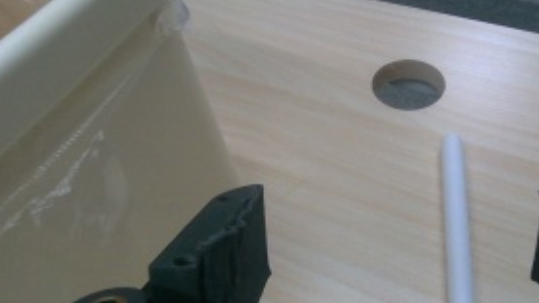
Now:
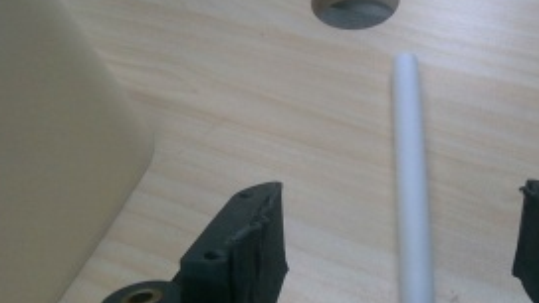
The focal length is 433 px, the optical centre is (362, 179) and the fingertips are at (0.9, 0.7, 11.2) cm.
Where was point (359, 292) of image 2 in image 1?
out of view
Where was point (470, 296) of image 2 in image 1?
out of view
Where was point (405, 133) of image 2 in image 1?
[451, 200]
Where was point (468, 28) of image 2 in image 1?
[502, 113]
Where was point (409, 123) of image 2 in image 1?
[455, 194]
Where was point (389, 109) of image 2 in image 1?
[438, 180]
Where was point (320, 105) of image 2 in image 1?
[381, 174]
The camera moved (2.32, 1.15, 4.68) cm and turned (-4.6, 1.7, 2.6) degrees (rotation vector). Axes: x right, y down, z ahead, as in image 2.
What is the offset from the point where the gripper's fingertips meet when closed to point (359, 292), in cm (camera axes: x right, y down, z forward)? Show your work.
Match in image 1: out of view, so can't triangulate
Depth by eye ~ 16.2 cm
Right of the camera = (x - centre x) * depth / focal length = (359 - 362) * 16.2 / 433 = -0.1 cm
Down from the camera = (y - centre y) * depth / focal length = (292 - 179) * 16.2 / 433 = 4.2 cm
Offset = (right, down, depth) - fingertips = (-0.1, 4.2, 16.2) - (0.9, 0.7, 11.2) = (-1.0, 3.5, 5.0) cm
Would the fingertips close on that exact spot? no
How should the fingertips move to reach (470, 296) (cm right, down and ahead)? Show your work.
Match in image 1: out of view, so can't triangulate
Depth by eye ~ 15.9 cm
Right of the camera = (x - centre x) * depth / focal length = (470 - 362) * 15.9 / 433 = 4.0 cm
Down from the camera = (y - centre y) * depth / focal length = (296 - 179) * 15.9 / 433 = 4.3 cm
Offset = (right, down, depth) - fingertips = (4.0, 4.3, 15.9) - (0.9, 0.7, 11.2) = (3.1, 3.6, 4.7) cm
Would the fingertips close on that exact spot? no
